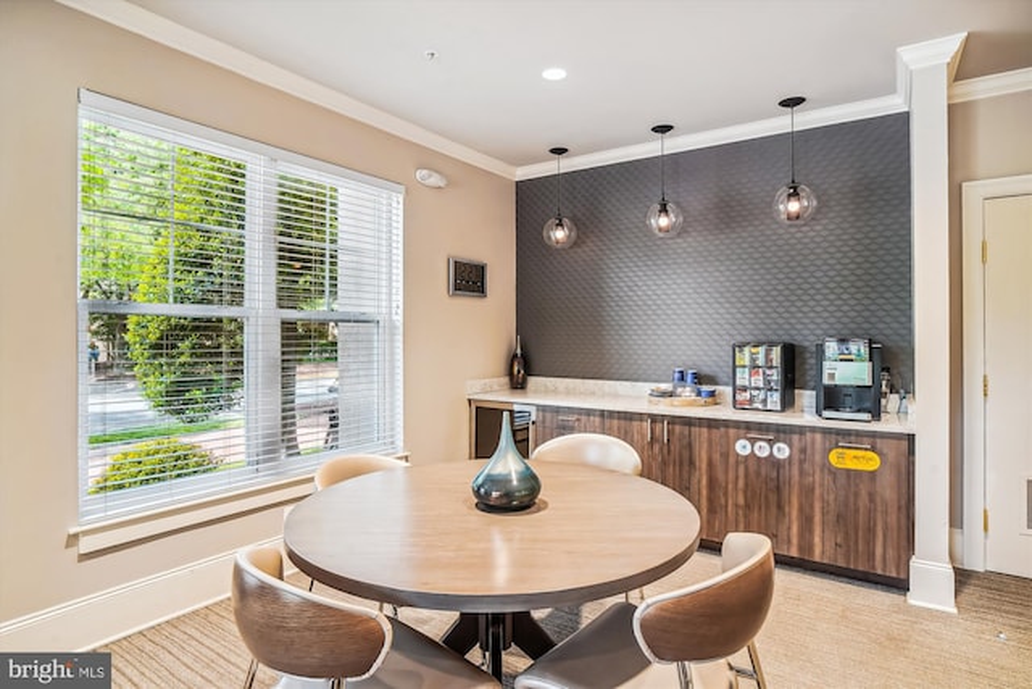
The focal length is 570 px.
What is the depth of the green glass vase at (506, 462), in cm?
182.9
